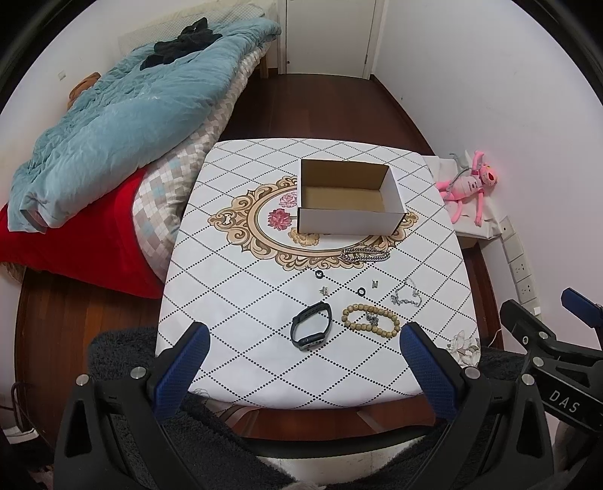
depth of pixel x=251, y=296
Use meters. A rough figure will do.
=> Around 0.35 meters.
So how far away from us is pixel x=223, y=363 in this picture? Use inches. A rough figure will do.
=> Pixel x=223, y=363 sits about 12 inches away.
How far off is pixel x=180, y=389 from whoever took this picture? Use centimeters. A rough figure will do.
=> It's about 7 centimeters away.
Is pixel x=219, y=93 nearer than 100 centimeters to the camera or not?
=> Yep.
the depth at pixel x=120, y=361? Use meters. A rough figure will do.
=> It's roughly 0.22 meters from the lens.
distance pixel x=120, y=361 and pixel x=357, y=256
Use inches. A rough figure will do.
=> I get 16 inches.
